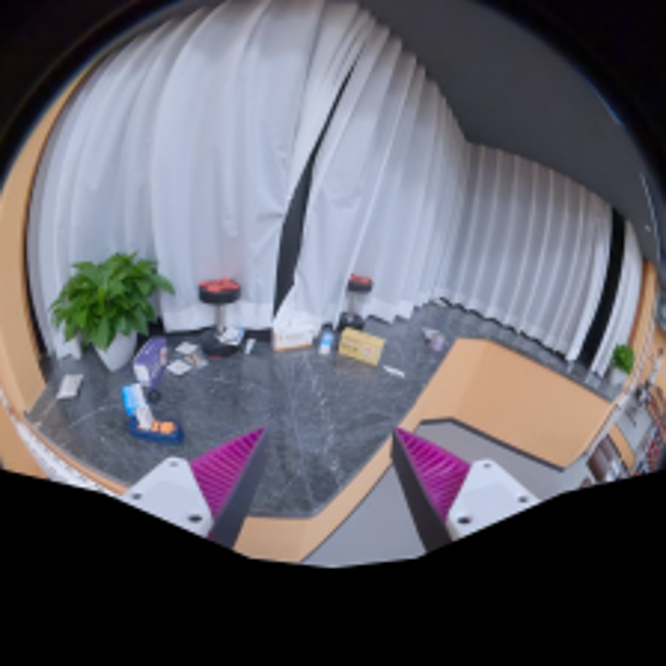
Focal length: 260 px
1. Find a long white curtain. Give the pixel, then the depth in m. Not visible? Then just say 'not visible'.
<298, 150>, 0.713 m
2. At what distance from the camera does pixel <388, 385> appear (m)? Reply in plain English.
The estimated depth of pixel <388, 385> from the camera is 0.968 m.
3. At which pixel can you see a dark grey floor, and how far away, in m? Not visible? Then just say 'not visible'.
<298, 402>, 0.804 m
